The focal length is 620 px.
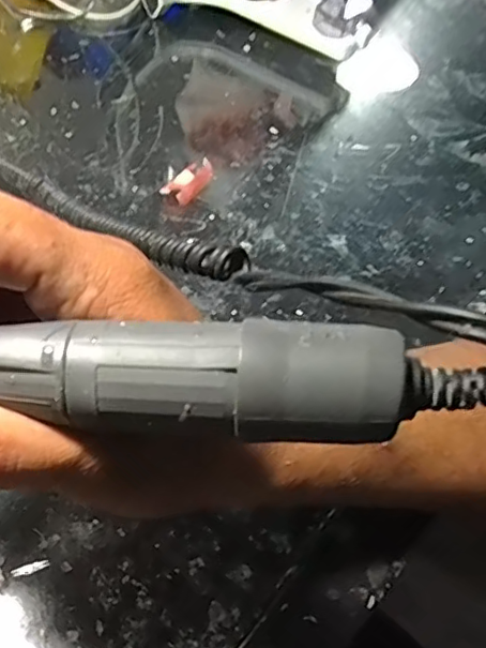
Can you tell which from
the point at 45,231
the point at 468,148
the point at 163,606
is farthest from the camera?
the point at 468,148

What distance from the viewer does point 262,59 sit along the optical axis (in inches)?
19.59

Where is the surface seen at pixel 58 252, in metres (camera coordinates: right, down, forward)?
(-0.044, -0.017, 0.148)

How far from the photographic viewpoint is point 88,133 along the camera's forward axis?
40.5cm

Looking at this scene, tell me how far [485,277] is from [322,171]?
11.4 cm

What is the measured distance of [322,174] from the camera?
0.41 meters

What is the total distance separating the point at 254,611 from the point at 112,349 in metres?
0.14

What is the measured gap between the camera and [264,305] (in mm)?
334

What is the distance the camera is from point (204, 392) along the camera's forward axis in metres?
0.14

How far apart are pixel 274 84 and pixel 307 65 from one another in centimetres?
2.8

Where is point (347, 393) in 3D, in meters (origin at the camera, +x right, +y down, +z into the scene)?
(0.021, 0.015, 0.134)

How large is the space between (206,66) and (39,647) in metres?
0.45

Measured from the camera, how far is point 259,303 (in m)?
0.33

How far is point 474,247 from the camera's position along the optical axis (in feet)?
1.26

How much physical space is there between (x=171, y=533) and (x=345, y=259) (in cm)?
18.8

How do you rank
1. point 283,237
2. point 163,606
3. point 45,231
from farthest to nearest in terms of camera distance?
point 283,237 → point 163,606 → point 45,231

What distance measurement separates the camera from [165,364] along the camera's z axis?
0.14 metres

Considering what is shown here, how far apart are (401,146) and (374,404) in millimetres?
337

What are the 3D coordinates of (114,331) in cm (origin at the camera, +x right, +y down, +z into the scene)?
(-3.0, 0.2, 14.2)

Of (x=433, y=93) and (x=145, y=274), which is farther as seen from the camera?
(x=433, y=93)

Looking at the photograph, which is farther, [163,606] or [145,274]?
[163,606]

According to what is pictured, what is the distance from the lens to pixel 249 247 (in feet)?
1.19
